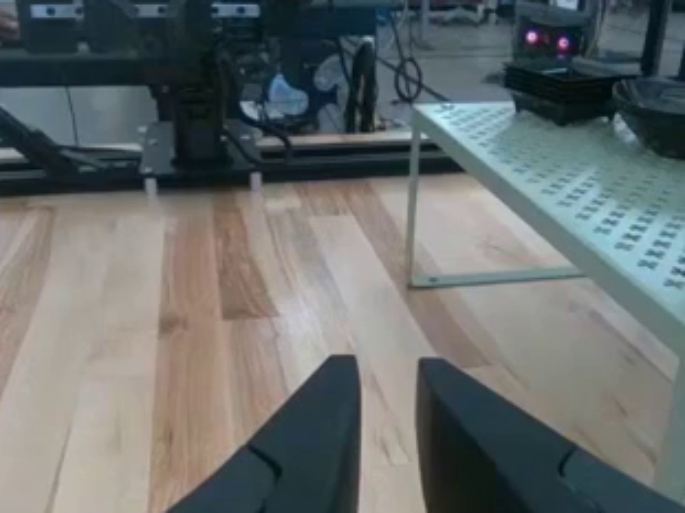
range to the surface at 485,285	550mm
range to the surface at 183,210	679mm
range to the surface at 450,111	483mm
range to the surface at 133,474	350mm
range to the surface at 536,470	70mm
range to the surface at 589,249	274mm
